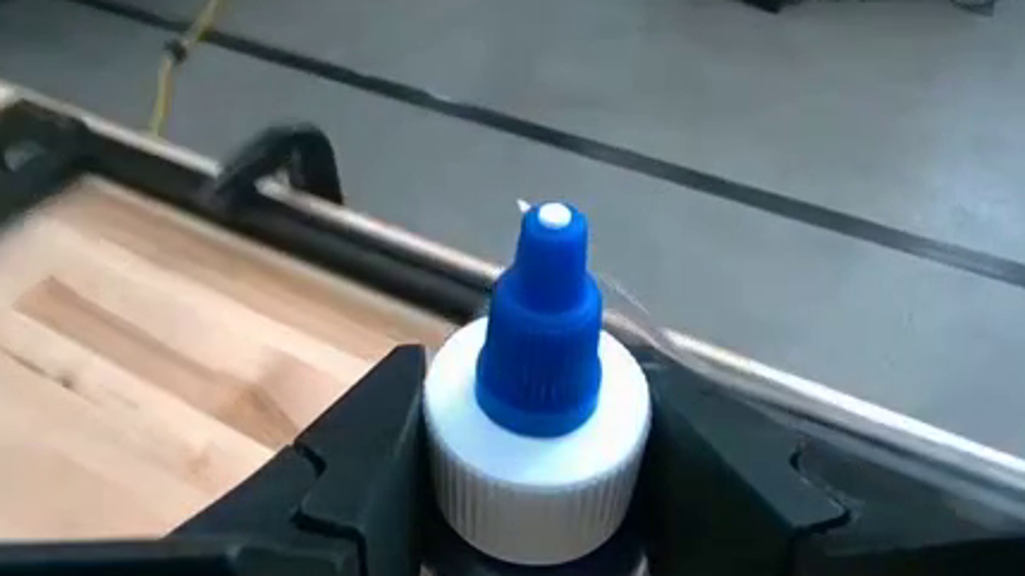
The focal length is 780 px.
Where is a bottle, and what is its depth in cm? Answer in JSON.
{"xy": [536, 397], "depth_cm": 8.2}
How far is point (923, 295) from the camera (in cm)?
161.1
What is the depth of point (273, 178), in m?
0.422
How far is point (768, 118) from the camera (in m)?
2.099
